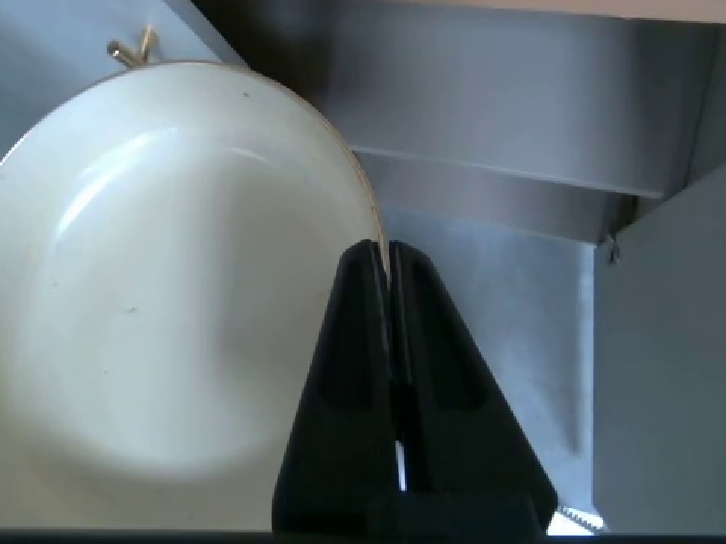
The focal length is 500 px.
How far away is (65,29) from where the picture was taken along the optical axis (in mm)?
350

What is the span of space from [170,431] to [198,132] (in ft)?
0.33

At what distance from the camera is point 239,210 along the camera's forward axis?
16.4 centimetres

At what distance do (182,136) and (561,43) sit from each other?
50.9 cm

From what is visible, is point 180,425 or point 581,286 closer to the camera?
point 180,425

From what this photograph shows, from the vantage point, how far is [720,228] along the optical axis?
359mm

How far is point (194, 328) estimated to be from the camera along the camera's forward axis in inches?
6.48

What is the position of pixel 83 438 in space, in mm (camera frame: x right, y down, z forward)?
(-91, 54, 158)

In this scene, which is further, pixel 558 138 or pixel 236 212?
pixel 558 138

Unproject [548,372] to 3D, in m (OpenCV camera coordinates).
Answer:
(0.330, 0.179, 0.893)

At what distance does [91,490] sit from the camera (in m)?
0.15

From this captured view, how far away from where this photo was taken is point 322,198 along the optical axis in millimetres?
154

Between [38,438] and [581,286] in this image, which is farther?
[581,286]

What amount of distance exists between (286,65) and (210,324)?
531 mm

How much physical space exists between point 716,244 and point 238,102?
0.37 metres

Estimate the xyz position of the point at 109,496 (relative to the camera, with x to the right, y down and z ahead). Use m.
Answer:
(-0.079, 0.070, 0.151)

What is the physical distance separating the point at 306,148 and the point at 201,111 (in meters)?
0.04

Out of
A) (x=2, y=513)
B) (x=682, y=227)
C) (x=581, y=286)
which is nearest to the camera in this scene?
(x=2, y=513)

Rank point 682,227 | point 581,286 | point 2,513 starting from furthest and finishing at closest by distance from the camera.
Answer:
1. point 581,286
2. point 682,227
3. point 2,513

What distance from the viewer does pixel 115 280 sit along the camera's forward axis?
16.8 cm

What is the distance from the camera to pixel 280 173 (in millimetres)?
160

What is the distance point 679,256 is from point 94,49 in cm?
49.9

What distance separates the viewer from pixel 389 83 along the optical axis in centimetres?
58.3
